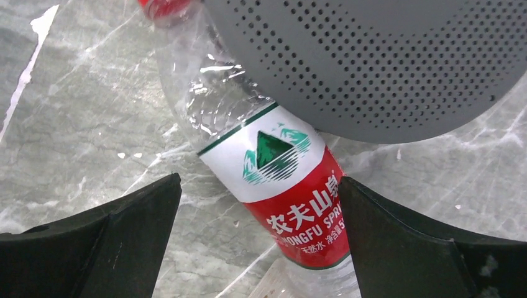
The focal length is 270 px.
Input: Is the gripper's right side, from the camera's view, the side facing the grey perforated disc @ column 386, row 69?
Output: yes
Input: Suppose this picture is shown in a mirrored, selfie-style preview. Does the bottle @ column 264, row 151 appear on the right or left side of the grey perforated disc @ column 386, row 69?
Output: right
